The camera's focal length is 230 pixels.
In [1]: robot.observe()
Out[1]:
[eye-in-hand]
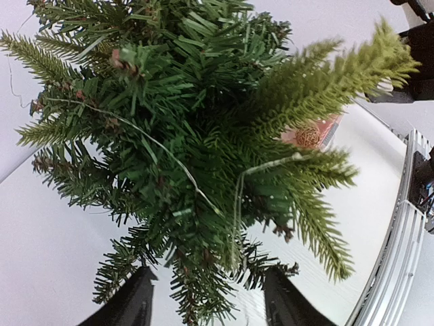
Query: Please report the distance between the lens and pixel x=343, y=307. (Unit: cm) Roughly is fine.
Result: 31 cm
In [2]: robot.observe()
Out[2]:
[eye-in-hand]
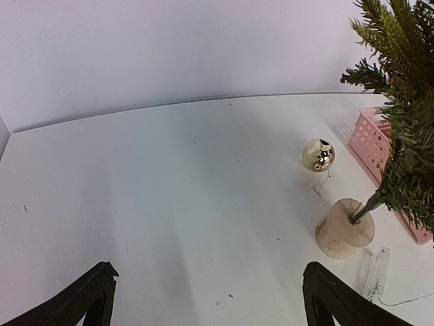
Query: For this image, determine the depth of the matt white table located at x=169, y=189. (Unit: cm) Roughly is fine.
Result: 32 cm
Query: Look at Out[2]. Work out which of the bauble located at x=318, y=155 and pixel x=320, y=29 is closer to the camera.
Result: the bauble located at x=318, y=155
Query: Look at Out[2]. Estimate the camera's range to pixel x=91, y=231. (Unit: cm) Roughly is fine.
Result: 27 cm
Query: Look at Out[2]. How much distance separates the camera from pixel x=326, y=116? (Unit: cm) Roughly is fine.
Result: 49 cm
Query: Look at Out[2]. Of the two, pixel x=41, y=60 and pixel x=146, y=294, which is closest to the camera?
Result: pixel x=146, y=294
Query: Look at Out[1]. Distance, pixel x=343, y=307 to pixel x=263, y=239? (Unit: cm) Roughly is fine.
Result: 21 cm
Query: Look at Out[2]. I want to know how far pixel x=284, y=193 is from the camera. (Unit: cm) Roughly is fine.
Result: 34 cm
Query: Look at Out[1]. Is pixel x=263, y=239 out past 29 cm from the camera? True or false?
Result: true
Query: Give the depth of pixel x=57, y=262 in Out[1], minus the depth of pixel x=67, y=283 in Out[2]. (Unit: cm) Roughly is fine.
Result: 10 cm
